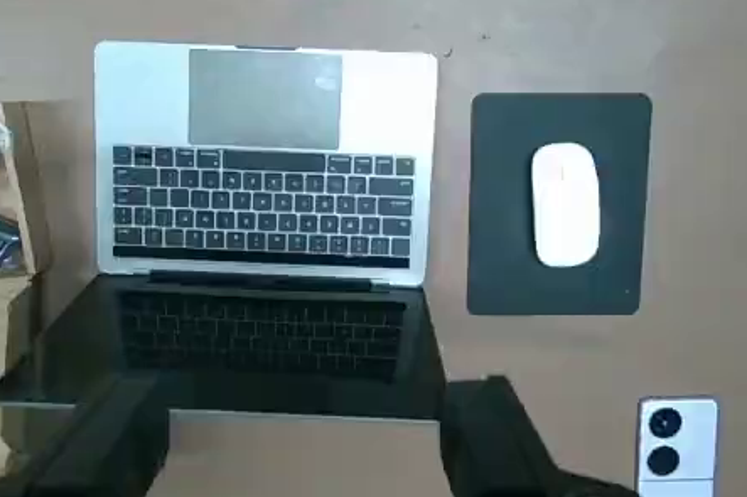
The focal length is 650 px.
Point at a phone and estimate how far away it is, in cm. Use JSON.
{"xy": [677, 450], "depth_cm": 63.3}
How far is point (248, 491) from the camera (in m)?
0.644
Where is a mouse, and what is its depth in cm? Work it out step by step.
Position in the image: (565, 204)
Endpoints: (565, 144), (565, 267)
Size in the image = 267 - 144 = 123 px
Physical size: about 11.2 cm
Distance = focal length * physical size / size in the image = 650 * 11.2 / 123 = 59.2 cm
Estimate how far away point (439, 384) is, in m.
0.449
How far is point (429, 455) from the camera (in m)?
0.637
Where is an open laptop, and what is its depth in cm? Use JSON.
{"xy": [267, 197], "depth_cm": 59.6}
